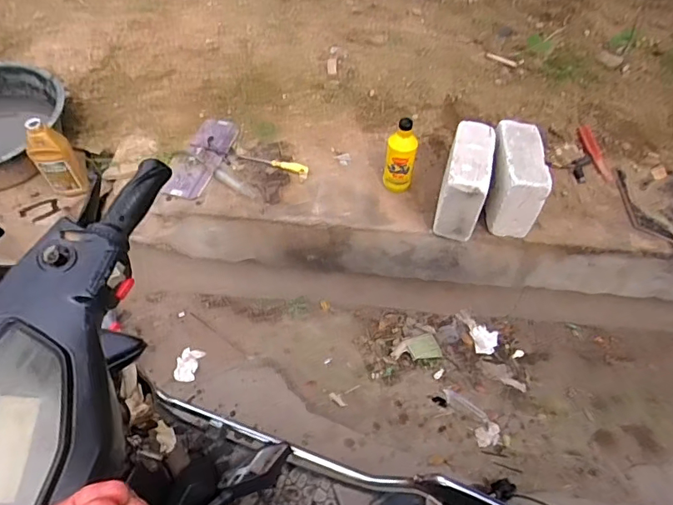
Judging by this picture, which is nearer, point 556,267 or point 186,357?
point 556,267

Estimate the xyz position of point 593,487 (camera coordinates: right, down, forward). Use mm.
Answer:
(713, 653, 1366)

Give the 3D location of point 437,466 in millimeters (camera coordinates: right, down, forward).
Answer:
(285, 602, 1387)

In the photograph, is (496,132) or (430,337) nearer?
(496,132)

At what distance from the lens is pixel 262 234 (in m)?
1.336

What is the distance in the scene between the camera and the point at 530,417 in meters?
1.483

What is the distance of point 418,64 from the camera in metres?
1.497

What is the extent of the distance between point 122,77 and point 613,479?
6.101 feet

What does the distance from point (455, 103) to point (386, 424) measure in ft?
3.202

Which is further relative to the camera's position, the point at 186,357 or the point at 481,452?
the point at 186,357

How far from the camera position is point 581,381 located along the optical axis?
155.3 centimetres

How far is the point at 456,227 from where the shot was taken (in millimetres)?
1218

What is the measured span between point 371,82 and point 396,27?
0.224 m

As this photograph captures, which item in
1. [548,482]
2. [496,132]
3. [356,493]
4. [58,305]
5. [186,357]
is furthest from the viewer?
[186,357]

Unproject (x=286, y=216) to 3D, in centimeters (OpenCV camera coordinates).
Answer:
(-13.4, -9.8, 133.4)

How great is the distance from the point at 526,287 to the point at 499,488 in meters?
0.560

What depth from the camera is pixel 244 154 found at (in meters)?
1.413

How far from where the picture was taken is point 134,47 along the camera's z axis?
1.528 meters

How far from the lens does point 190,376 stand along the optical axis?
1.512 meters

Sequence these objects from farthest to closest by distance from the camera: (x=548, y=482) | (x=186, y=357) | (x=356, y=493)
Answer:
(x=186, y=357)
(x=548, y=482)
(x=356, y=493)

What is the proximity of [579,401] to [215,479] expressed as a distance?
109.8 cm

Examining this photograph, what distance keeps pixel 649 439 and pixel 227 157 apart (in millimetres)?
1463

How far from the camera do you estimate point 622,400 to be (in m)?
1.478
